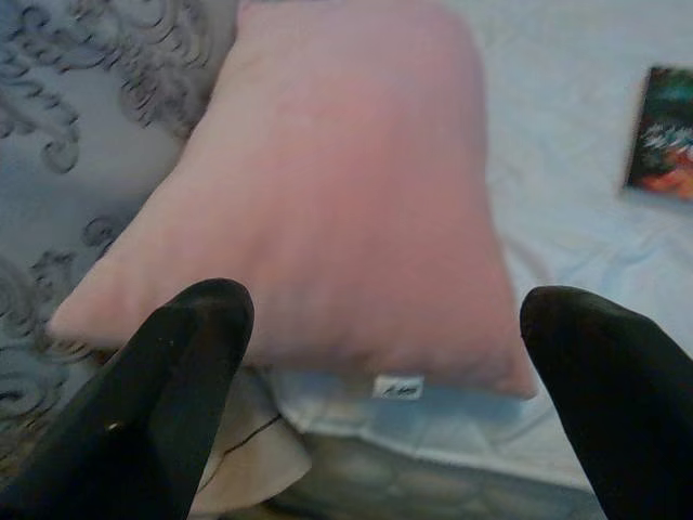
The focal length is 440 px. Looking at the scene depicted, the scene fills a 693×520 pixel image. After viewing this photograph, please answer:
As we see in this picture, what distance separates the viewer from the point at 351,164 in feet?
0.855

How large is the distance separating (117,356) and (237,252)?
0.181 m

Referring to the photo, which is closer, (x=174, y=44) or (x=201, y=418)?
(x=201, y=418)

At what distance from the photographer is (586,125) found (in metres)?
0.464

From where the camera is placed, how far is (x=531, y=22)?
24.84 inches

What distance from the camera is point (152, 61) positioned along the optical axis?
0.344 metres

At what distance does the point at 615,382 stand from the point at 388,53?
0.319 m

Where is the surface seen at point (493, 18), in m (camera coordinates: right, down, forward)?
(0.213, -0.358, 0.653)

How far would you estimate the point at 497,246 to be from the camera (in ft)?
0.958

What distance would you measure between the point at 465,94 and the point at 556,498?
1.074 ft

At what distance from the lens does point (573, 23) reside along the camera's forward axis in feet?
2.004

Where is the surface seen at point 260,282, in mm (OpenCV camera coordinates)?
(-49, 12, 245)

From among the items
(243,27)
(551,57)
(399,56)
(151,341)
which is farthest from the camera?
(551,57)

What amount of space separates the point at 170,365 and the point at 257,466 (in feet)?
1.153

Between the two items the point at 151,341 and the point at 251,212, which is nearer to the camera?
the point at 151,341

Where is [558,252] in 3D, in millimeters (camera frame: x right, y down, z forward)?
(175, -6, 370)

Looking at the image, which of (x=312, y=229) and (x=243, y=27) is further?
(x=243, y=27)

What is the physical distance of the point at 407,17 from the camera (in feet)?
1.268

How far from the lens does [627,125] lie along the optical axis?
1.483 feet

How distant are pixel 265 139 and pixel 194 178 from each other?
5.0cm

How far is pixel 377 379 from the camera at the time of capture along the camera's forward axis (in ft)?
0.914

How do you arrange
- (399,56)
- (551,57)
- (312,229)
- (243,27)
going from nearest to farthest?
(312,229)
(399,56)
(243,27)
(551,57)

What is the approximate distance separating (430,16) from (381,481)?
424 mm
